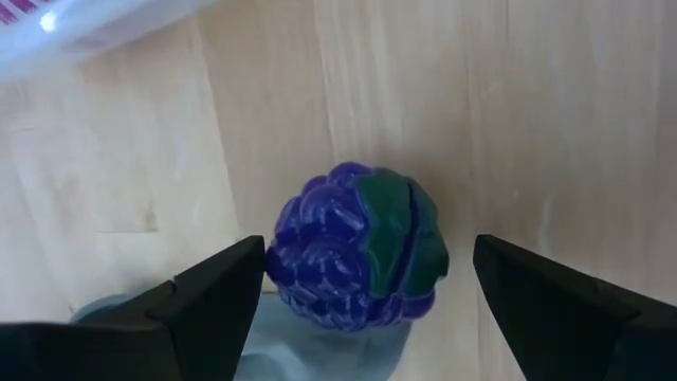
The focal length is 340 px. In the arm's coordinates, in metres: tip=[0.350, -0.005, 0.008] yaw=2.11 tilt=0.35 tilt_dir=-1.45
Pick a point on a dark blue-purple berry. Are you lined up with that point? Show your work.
Dark blue-purple berry: at (357, 255)
Going straight down, the gripper lands at: (372, 253)
Error right in the image ≈ 0.001 m
Error up in the image ≈ 0.010 m
Image right, in the arm's axes = (cos(yaw), sin(yaw)) = (cos(2.11), sin(2.11)) = (-0.513, 0.858)
Image up, in the arm's axes = (-sin(yaw), cos(yaw)) = (-0.858, -0.513)
Move = error right · image right + error up · image up = 0.001 · (-0.513, 0.858) + 0.010 · (-0.858, -0.513) = (-0.009, -0.004) m
New position = tip + move = (0.350, -0.005) + (-0.009, -0.004) = (0.341, -0.009) m
Distance to move = √((-0.009)² + (-0.004)²) = 0.010 m
Lined up (within 0.02 m)? 0.010 < 0.02, so yes
